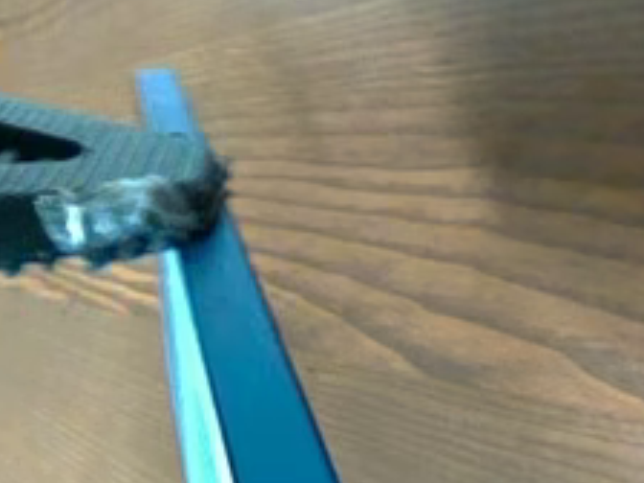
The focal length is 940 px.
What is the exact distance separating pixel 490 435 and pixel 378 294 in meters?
0.072

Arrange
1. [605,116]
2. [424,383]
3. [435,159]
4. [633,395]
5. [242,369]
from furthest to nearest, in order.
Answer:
[435,159] > [424,383] > [605,116] > [633,395] > [242,369]

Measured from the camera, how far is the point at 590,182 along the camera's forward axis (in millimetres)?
267

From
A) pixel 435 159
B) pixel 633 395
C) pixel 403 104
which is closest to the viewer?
pixel 633 395

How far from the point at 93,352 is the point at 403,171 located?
0.772ft

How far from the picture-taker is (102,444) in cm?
46.0

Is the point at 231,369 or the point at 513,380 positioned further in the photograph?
the point at 513,380

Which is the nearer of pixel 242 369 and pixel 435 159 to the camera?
pixel 242 369

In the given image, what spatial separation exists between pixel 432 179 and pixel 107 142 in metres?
0.223

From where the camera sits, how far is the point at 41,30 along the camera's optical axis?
708mm

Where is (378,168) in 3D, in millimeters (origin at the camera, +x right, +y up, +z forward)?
(20, 27, 345)

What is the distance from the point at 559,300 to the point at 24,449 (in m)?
0.375

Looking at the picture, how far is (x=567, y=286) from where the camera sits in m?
0.264

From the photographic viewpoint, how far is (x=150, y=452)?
0.420 m

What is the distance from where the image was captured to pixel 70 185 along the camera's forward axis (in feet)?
0.312

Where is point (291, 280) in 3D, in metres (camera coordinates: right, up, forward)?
(-0.012, -0.016, 0.369)

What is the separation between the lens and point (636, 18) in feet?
0.887

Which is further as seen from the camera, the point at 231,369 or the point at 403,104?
the point at 403,104

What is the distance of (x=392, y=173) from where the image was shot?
338 mm

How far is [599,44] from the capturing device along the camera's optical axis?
0.915 ft

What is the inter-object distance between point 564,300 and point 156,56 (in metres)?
0.331

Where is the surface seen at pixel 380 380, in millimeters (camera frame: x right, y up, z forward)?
(19, -47, 313)

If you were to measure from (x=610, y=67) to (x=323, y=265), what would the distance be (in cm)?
13.1
